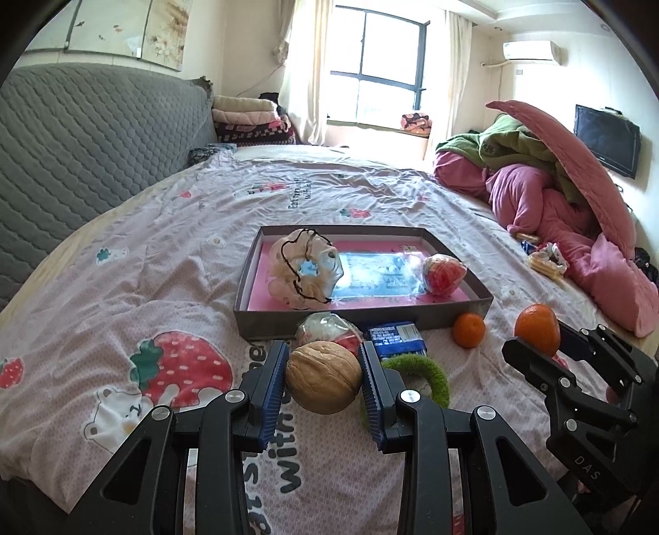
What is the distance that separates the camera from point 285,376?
0.335 ft

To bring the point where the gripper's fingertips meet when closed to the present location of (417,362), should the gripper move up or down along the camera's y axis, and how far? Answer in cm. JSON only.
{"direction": "down", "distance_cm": 3.1}

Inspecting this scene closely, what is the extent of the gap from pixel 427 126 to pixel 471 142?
2.148 m

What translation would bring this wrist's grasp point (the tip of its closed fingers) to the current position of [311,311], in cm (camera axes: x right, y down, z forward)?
(-1.2, -0.7, 10.6)

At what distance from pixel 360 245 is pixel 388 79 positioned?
144.63 inches

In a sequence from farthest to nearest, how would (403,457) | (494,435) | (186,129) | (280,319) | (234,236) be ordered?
(186,129) > (234,236) > (280,319) > (403,457) > (494,435)

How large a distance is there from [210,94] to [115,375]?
6.449 ft

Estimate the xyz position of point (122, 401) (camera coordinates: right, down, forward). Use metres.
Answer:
(-0.190, 0.111, 0.162)

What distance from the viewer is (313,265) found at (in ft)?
0.987

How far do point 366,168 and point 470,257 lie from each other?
66.7 cm

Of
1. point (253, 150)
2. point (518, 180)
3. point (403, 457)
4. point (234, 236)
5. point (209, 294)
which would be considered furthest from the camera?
point (253, 150)

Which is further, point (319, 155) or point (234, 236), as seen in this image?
point (319, 155)

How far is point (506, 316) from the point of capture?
0.284 metres

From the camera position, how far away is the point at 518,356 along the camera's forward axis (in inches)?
4.51

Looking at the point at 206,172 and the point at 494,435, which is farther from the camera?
the point at 206,172

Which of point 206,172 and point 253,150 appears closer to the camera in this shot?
point 206,172

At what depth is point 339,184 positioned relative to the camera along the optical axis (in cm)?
75.8

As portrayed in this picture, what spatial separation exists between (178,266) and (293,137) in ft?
6.118

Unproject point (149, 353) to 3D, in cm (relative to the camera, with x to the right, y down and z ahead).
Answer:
(-18.1, 7.3, 20.8)

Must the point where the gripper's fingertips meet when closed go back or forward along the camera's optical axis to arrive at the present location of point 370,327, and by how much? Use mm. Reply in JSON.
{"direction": "forward", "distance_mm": 110}

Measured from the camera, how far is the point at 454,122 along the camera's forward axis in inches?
90.92

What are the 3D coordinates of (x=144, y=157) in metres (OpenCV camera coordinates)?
(-0.717, -0.497, 0.728)

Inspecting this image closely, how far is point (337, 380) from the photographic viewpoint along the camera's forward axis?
0.094 metres

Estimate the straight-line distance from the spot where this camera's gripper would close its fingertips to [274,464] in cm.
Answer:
10.8

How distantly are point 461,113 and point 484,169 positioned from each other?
2.460 metres

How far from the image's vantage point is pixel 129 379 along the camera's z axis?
0.602 ft

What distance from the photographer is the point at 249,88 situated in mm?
2037
